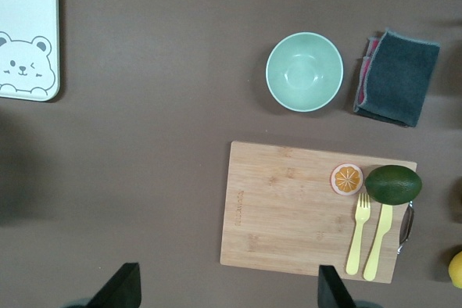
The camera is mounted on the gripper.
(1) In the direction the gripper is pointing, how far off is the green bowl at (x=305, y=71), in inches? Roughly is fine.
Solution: 14
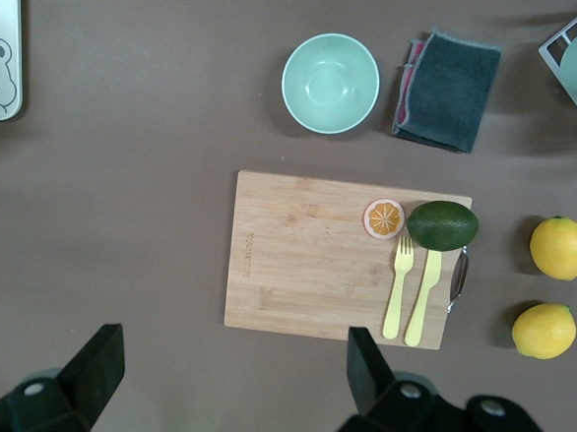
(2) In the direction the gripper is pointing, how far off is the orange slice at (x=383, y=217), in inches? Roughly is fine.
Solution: 14
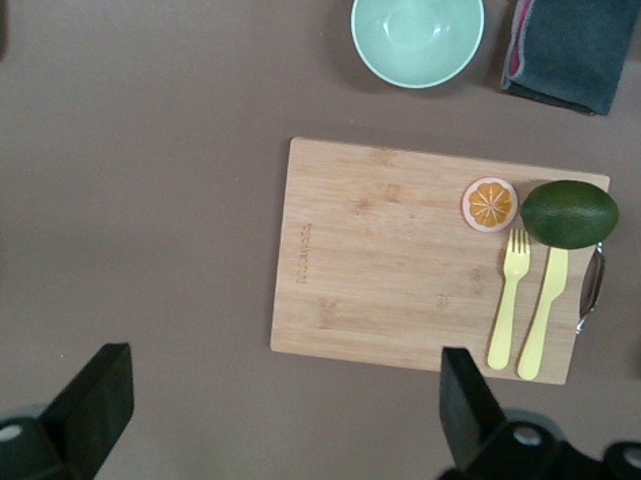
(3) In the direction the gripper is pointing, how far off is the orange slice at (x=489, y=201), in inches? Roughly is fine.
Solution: 15
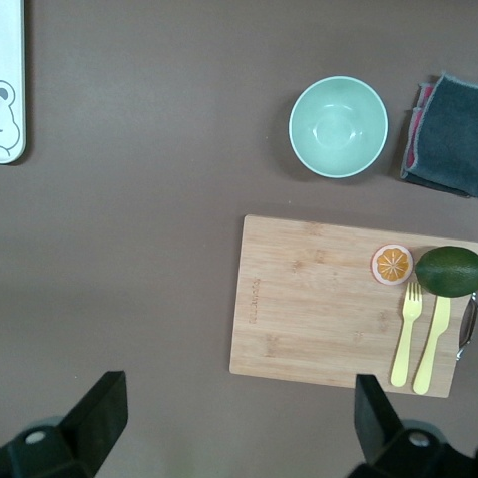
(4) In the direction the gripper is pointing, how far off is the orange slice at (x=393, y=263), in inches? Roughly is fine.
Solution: 15
